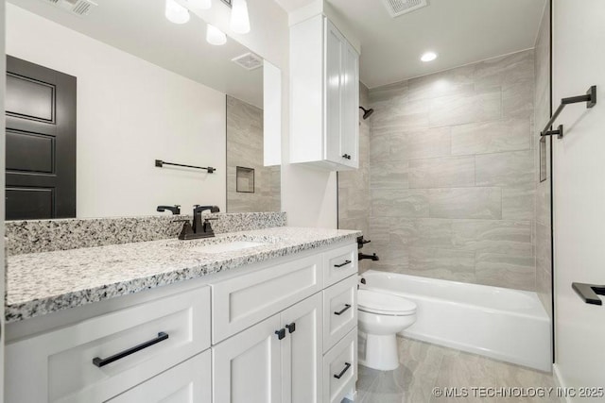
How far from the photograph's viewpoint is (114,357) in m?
0.55

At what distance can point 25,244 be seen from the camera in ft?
2.70

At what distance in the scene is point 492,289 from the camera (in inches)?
97.0

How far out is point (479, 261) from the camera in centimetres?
257

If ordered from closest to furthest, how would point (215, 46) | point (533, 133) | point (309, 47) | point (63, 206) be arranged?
point (63, 206) → point (215, 46) → point (309, 47) → point (533, 133)

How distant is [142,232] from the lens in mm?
1112

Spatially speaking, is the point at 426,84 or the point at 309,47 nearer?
the point at 309,47

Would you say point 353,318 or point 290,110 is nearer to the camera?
point 353,318

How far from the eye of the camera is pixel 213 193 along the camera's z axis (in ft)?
4.71

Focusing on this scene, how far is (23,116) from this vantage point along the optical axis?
806 millimetres

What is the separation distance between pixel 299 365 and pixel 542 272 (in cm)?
208

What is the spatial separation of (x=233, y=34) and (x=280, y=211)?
1.07 m

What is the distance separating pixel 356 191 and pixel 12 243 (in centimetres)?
252

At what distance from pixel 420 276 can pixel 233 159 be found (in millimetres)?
2297

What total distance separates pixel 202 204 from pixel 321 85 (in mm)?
1080

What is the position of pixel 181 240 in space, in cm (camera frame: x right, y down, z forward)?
(-52, 17, 120)

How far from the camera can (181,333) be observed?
675 millimetres

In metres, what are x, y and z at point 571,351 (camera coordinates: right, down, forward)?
(1.35, 0.76, 1.38)

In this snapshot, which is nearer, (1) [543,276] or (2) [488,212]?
(1) [543,276]

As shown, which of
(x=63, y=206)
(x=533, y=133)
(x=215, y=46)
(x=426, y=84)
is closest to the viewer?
(x=63, y=206)

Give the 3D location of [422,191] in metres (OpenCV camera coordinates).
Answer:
(1.24, -0.11, 2.85)

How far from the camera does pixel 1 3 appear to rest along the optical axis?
14.9 inches

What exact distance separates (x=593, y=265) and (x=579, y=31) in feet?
3.26
